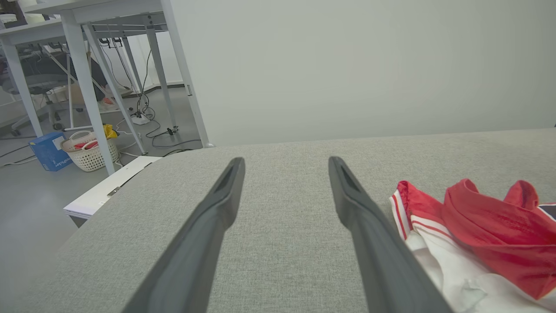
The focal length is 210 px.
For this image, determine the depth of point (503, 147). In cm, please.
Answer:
approx. 37 cm
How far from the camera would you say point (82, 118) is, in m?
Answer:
approx. 2.10 m
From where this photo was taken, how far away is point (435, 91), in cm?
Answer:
approx. 59 cm
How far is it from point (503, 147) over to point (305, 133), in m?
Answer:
approx. 0.47 m
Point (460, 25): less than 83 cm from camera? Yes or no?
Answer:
yes
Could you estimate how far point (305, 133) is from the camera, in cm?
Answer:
approx. 71 cm
